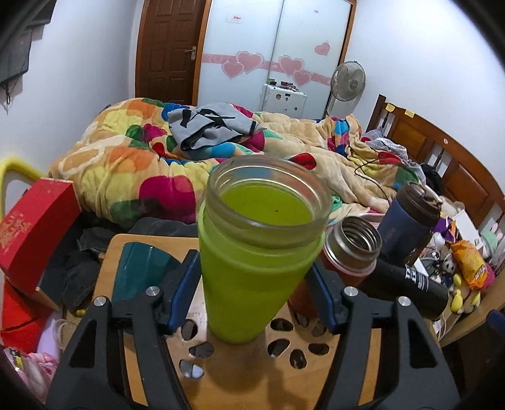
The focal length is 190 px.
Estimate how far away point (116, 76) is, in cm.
142.2
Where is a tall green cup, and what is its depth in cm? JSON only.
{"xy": [264, 214], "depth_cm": 10.6}
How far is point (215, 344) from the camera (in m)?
0.16
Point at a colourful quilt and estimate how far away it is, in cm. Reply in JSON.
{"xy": [128, 170], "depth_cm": 37.9}
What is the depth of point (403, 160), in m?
0.67
